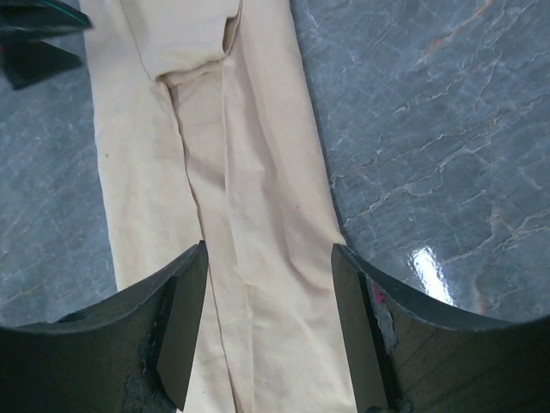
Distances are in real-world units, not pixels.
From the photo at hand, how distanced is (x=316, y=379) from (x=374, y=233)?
140 millimetres

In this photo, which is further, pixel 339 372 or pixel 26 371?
pixel 339 372

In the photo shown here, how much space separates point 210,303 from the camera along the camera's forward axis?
0.34 meters

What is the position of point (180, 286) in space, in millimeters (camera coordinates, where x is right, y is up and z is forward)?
(-29, -25, 105)

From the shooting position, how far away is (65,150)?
1.418 ft

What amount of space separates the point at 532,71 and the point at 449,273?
18.2 cm

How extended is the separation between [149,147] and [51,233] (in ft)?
0.59

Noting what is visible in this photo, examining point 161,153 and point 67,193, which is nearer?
point 161,153

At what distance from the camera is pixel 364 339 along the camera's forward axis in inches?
3.89

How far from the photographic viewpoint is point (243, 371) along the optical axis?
12.65 inches

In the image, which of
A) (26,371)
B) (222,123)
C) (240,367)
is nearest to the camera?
(26,371)

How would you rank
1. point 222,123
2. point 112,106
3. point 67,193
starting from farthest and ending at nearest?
point 67,193 → point 112,106 → point 222,123

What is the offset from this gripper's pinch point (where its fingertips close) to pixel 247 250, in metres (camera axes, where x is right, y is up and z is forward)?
(-0.023, -0.022, 0.180)

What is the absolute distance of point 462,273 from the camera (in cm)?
27.5

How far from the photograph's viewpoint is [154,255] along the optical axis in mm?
361

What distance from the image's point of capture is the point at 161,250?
0.36 meters

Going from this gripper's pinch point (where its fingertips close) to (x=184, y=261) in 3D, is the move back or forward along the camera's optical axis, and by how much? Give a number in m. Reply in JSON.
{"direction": "back", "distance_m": 0.028}

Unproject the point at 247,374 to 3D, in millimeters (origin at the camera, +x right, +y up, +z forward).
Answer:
(-25, -160, 320)

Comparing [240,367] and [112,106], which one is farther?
[112,106]

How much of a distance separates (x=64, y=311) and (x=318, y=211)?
328 mm

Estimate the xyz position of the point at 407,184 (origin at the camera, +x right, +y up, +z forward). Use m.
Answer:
(0.120, 0.020, 0.297)

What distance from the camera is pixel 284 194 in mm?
327

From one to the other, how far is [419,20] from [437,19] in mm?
16

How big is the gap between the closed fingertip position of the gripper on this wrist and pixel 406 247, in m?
0.18

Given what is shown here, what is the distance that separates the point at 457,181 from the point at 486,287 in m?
0.09

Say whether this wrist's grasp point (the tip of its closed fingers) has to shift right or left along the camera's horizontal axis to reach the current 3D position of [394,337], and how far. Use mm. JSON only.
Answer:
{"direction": "right", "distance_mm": 29}

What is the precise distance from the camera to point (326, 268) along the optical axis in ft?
1.01
